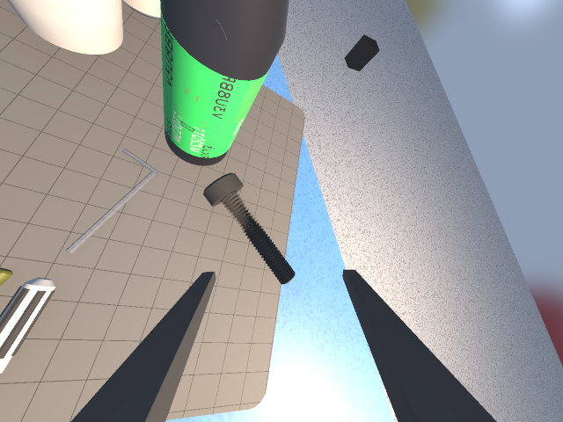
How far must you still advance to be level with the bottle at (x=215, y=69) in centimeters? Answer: approximately 3.0 cm
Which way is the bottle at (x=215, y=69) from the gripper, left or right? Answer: left
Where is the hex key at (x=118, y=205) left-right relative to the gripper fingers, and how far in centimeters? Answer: 10.8 cm to the left
